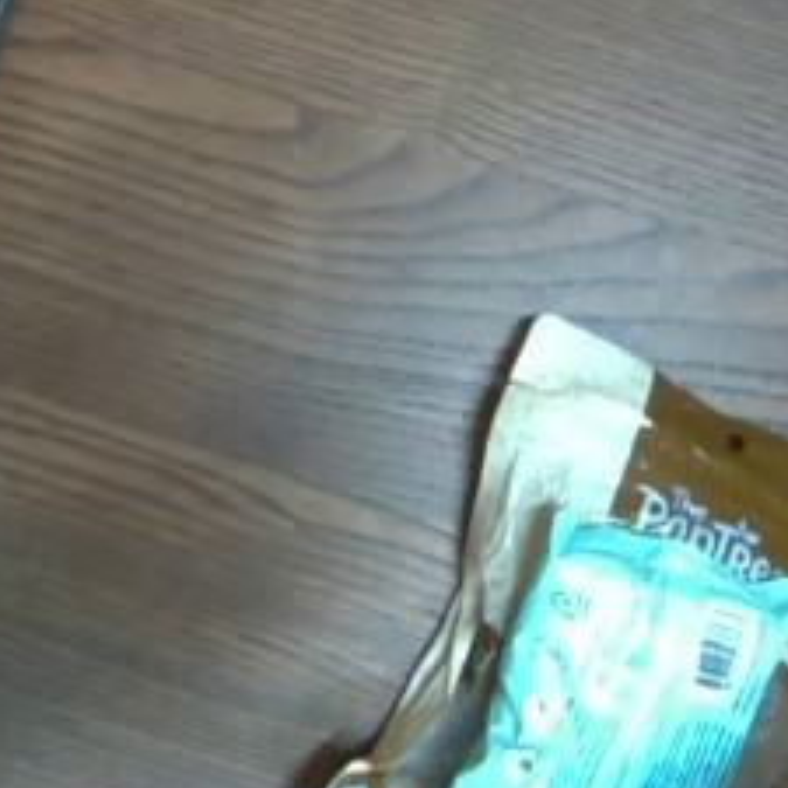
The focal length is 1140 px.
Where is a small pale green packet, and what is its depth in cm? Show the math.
Position in the image: (649, 635)
Edge pixels: (499, 691), (725, 784)
Span in the image = sqrt((725 - 499)**2 + (784 - 691)**2) = 244 px
Physical span ~ 7.3 cm
Distance from the camera = focal length * physical span / span in the image = 1140 * 7.3 / 244 = 34.1 cm
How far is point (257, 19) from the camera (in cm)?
39.6
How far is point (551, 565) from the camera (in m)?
0.337
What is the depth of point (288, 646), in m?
0.387
